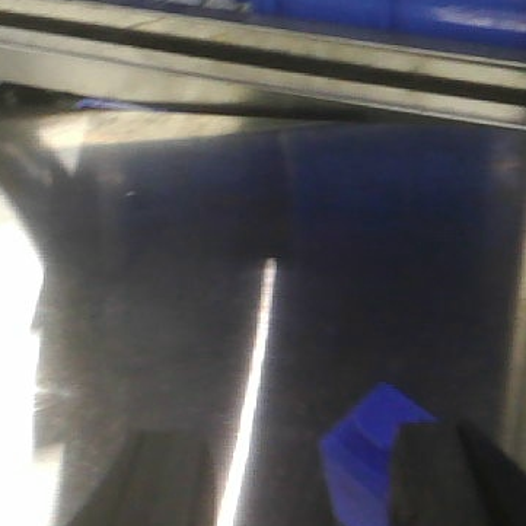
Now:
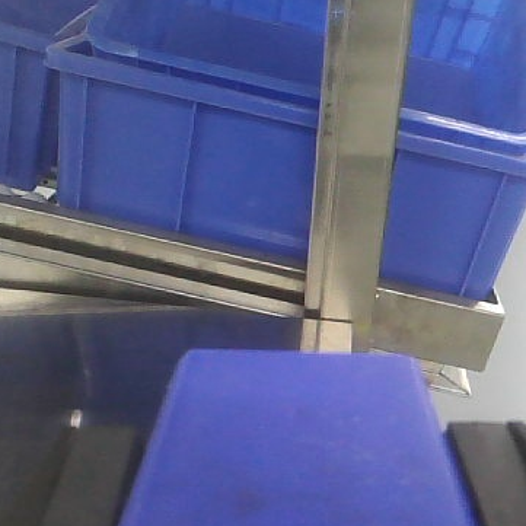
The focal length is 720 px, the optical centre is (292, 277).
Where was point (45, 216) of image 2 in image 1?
[239, 27]
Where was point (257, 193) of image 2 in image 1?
out of view
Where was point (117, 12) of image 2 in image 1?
out of view
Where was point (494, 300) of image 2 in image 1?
out of view
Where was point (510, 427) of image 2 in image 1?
on the gripper
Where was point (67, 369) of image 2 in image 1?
[287, 211]
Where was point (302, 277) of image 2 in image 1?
out of view
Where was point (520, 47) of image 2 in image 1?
out of view
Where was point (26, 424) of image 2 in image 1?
[258, 279]
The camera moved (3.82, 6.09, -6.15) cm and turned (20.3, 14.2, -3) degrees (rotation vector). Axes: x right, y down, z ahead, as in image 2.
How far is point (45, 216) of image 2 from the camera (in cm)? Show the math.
Same point in image 1: (239, 27)
Lens distortion: small
With the camera's turn undone = (239, 27) rotated by (-20.3, -14.2, 3) degrees = (66, 280)
Shift in y = 280 - 216 = 64 px
Pixels from centre = 280 - 277 = 3 px
Depth = (focal length × move down - pixels from centre × move ahead) / shift = (720 × 6.09 - 3 × (-6.15)) / 64 = (4384.8 - (-18.45)) / 64 = 4403.25 / 64 = 68.8 cm
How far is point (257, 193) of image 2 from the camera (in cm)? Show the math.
Same point in image 1: out of view, so can't triangulate
Depth ≈ 68.0 cm
